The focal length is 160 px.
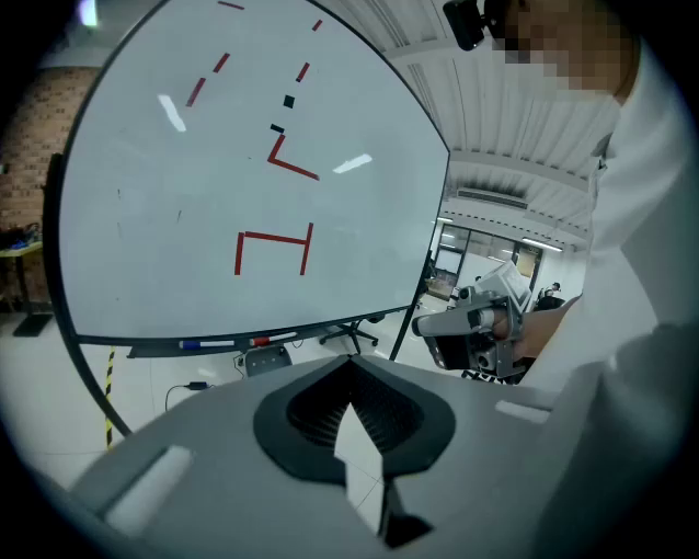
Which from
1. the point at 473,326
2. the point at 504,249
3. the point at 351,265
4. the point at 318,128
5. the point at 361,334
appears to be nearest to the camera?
the point at 473,326

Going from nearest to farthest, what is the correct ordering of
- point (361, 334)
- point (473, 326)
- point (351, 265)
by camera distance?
point (473, 326) → point (351, 265) → point (361, 334)

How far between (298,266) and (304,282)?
4.3cm

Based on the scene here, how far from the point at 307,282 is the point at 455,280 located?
15.673 feet

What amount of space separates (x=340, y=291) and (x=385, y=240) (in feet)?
0.763

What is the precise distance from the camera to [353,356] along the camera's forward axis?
0.342 feet

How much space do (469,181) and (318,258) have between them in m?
3.789

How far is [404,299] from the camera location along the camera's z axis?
80.2 cm

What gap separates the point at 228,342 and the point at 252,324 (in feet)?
0.212

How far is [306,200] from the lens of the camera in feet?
1.074

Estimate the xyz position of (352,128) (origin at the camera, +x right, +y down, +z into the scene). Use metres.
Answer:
(0.006, -0.377, 0.324)

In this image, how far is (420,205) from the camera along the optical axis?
63.1 centimetres

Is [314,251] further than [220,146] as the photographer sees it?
Yes

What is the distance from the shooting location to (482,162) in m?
1.733

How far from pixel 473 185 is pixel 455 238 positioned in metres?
1.697

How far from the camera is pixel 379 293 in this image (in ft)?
2.057

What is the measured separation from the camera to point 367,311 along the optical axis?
2.006 ft

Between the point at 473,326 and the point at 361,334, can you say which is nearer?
the point at 473,326

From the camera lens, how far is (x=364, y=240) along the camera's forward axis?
48.2cm

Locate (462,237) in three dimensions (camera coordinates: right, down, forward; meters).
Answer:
(3.176, -1.175, 3.998)

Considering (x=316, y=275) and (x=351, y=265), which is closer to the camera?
(x=316, y=275)

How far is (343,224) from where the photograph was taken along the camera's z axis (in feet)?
1.351

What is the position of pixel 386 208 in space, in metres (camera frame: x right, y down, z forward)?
(0.118, -0.228, 0.499)
